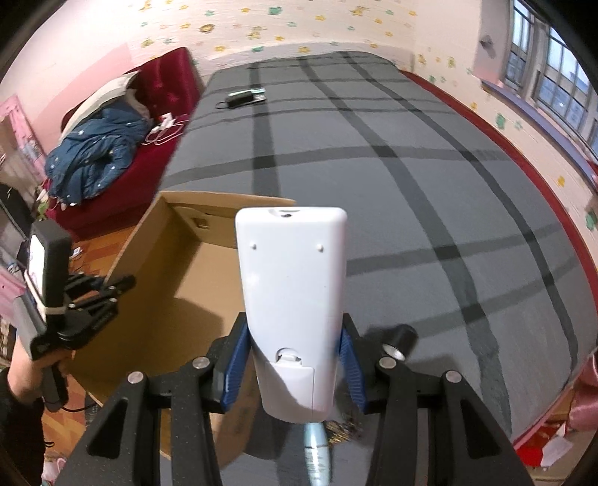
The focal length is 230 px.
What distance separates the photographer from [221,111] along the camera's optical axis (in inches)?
28.16

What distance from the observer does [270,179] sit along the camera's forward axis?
461mm

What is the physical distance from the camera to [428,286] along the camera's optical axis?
0.310m

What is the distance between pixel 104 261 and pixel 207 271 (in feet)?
4.366

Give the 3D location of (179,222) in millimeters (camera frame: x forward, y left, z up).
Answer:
(343, 191, 60)

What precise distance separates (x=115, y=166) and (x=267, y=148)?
0.998m

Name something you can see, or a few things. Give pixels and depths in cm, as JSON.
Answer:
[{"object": "pale blue tube", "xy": [316, 448], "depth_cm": 19.2}, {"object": "white remote", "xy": [291, 299], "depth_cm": 9.3}, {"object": "small black cylinder", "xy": [401, 340], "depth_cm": 24.9}, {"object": "box", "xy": [179, 284], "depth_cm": 33.8}, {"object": "bed", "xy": [411, 194], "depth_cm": 41.7}]

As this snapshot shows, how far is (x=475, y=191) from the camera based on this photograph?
414mm

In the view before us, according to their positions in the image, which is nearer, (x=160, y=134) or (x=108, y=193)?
(x=108, y=193)

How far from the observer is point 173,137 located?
3.363 ft

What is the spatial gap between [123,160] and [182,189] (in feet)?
2.947

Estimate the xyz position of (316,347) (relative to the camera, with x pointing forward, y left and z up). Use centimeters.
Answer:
(9.7, -0.9, -3.9)

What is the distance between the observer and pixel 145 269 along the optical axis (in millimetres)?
287

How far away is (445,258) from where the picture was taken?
1.092 ft

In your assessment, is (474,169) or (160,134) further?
(160,134)

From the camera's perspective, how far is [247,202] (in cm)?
27.5

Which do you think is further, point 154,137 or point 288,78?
point 154,137

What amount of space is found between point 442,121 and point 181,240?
2.983 ft
